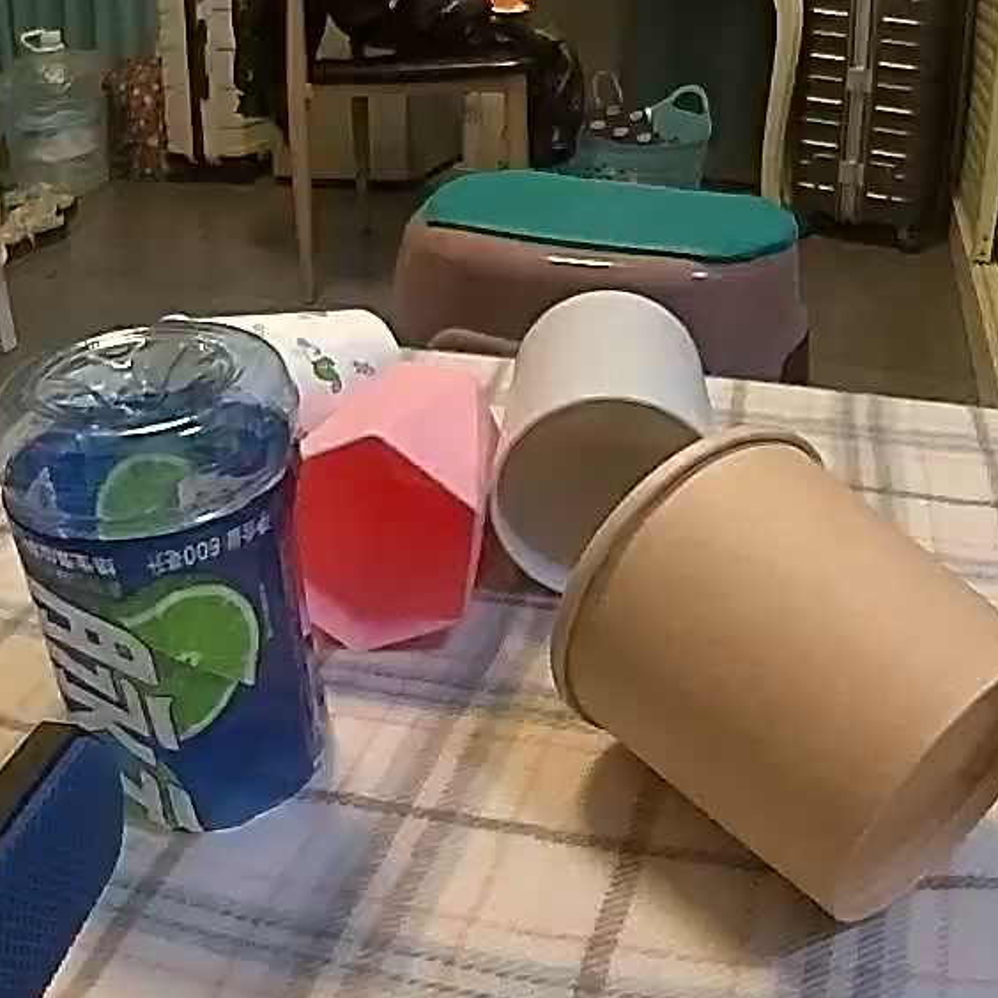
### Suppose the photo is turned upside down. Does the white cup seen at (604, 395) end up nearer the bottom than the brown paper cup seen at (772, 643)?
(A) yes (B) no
(A) yes

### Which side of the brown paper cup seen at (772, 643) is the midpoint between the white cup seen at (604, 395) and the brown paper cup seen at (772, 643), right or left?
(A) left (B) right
(A) left

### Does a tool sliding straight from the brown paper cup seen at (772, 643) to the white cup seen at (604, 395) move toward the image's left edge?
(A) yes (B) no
(A) yes

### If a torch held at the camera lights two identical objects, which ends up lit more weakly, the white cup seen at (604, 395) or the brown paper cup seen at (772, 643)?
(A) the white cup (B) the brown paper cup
(A) the white cup

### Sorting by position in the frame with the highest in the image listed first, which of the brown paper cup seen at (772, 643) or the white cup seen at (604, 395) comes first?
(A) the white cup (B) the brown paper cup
(A) the white cup

